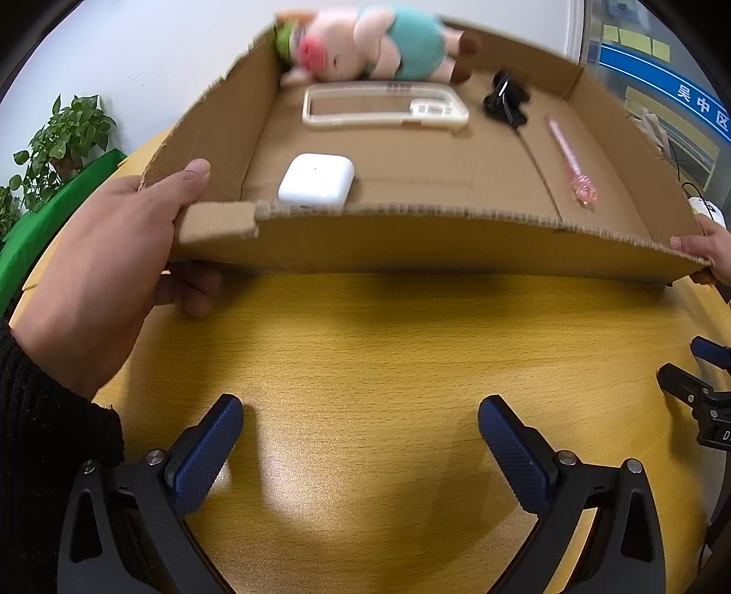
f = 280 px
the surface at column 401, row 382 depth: 4.9 in.
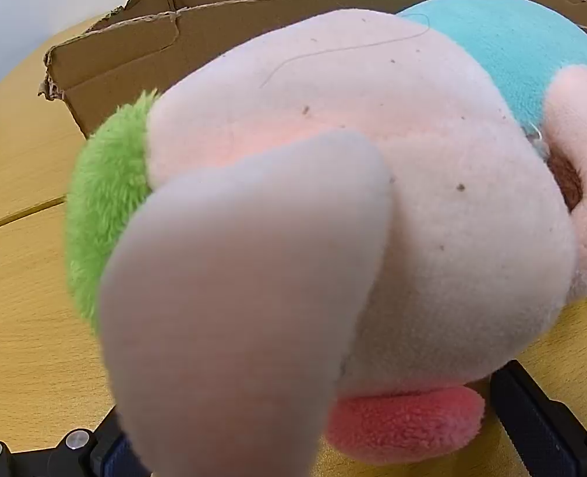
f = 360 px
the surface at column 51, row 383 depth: 4.6 in.
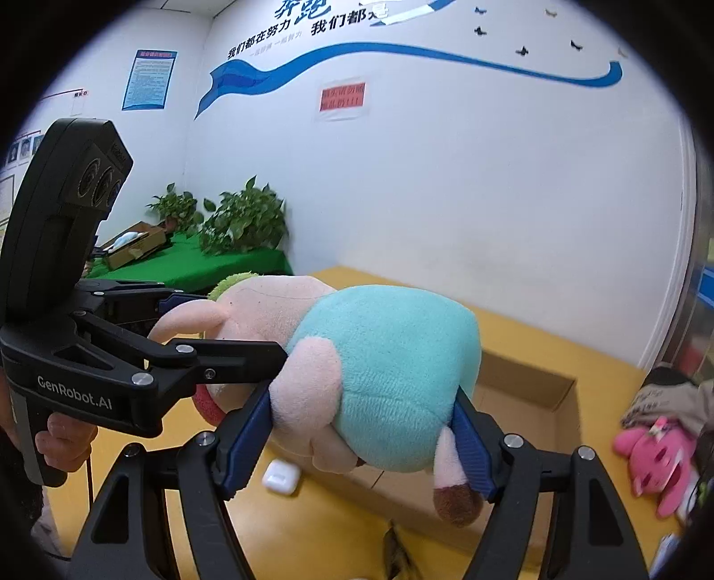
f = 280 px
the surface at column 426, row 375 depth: 4.0 in.
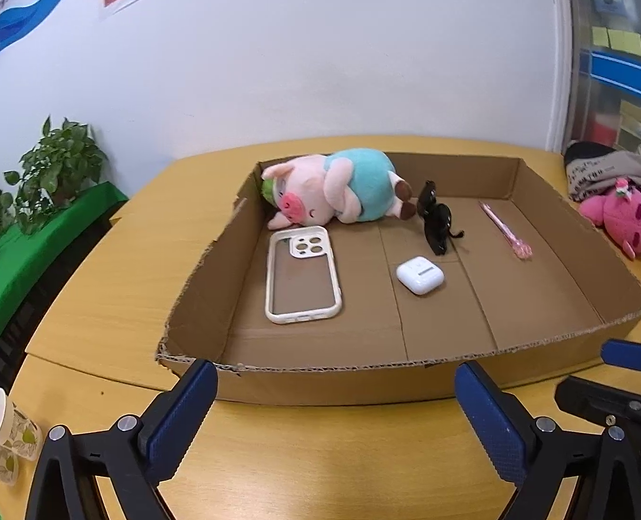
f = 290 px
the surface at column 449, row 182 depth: 17.4 in.
